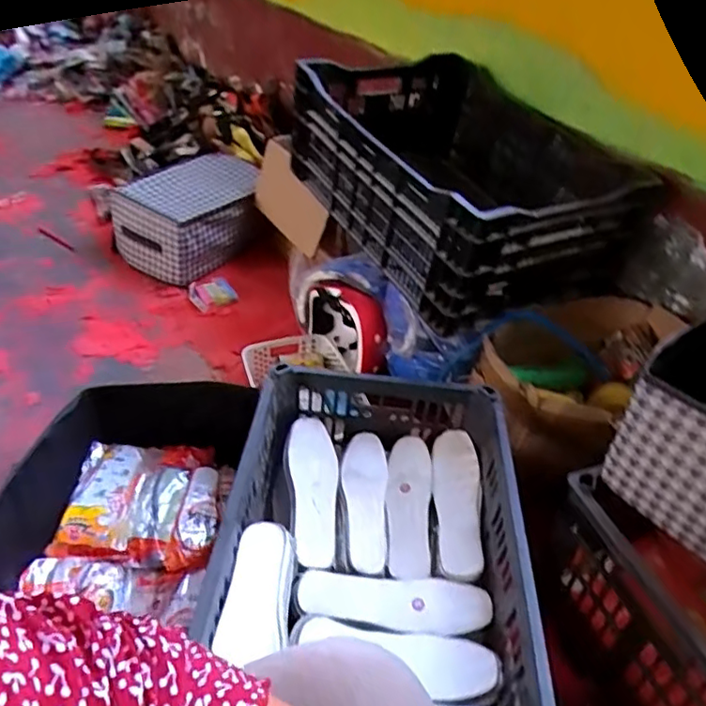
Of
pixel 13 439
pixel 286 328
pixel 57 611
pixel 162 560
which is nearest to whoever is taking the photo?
pixel 57 611

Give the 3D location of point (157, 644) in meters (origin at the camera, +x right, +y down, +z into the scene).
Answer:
(-0.091, 0.136, 0.271)

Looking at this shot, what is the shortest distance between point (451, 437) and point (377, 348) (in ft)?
0.975

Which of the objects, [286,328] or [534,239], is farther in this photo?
[286,328]

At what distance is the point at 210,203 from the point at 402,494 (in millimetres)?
1150

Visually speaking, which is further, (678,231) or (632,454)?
(678,231)

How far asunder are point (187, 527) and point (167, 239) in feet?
2.589

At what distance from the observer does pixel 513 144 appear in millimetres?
1266

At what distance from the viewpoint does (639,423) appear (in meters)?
0.664

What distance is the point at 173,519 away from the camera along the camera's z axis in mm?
930

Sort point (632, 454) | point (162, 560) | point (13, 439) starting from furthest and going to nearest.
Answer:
point (13, 439), point (162, 560), point (632, 454)

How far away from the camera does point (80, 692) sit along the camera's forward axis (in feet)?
0.730

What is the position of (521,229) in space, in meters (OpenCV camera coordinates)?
(0.248, -0.182, 0.856)

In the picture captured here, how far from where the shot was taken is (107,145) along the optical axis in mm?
2122

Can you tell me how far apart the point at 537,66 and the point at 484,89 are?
0.116 metres

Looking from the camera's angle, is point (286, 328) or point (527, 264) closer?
point (527, 264)

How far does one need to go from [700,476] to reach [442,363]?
1.661 ft

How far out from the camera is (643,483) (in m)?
0.684

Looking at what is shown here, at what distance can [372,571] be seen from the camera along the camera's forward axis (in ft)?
2.445

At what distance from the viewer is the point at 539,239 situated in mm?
899

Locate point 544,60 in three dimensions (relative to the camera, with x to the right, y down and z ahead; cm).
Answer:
(37.4, -57.2, 113.9)

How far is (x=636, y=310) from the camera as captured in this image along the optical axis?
1.115 m

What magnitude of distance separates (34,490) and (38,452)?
71 mm
